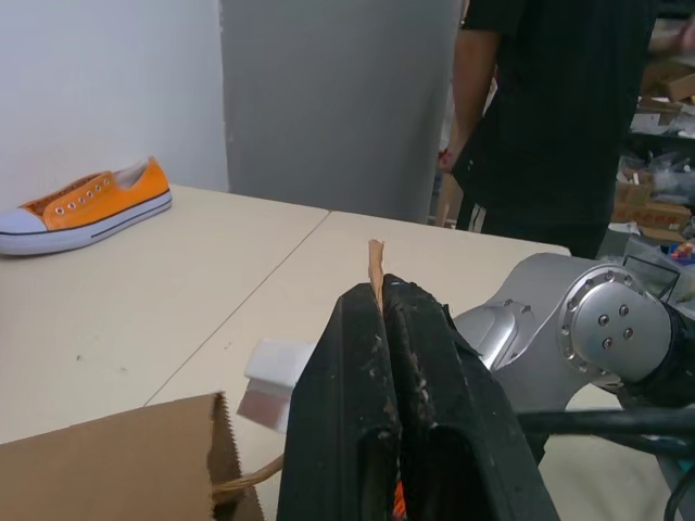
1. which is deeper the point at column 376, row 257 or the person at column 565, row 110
person
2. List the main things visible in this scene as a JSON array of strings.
["orange and white shoe", "black gripper fingers", "grey robot arm", "brown cardboard", "small white object", "pale table", "person in dark clothes", "grey panel", "cluttered shelves"]
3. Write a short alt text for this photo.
Robot gripper over a pale table, with a person standing behind
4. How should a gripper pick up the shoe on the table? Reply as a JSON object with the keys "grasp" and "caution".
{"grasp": "Pinch the fabric side wall near the ankle opening, with one finger inside and one outside", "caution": "Grip gently, since the fabric upper can bend, and lift it slowly"}
